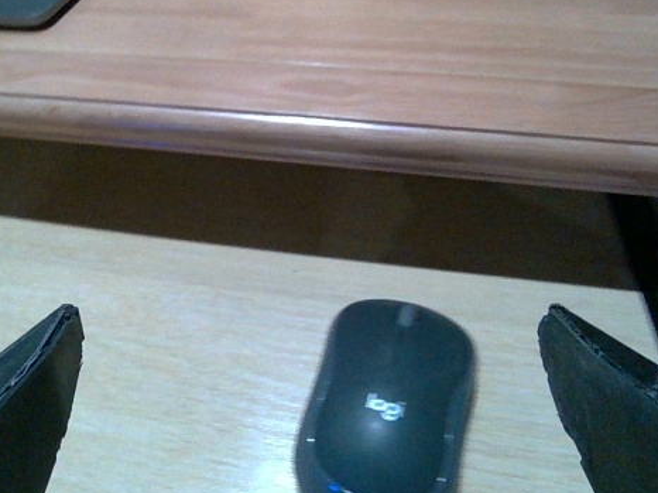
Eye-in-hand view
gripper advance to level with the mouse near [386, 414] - 6 centimeters
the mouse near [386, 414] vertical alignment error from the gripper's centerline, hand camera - down 9 centimeters
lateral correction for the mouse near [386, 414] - right
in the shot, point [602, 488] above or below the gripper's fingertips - below
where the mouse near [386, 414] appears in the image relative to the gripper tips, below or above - below
